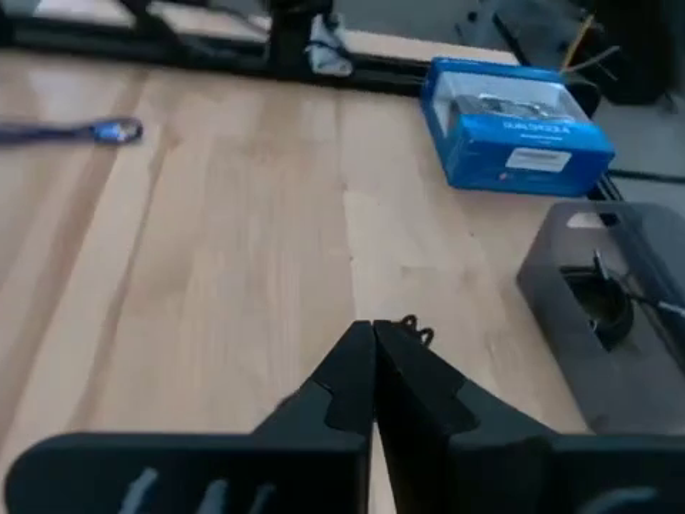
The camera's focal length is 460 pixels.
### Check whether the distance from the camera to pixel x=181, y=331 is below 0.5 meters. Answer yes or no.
yes

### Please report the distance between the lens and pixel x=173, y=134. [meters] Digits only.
0.498

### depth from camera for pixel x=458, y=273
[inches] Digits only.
17.3

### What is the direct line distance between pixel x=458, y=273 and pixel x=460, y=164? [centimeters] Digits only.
13.2

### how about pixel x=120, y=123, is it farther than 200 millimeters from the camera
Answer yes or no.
yes

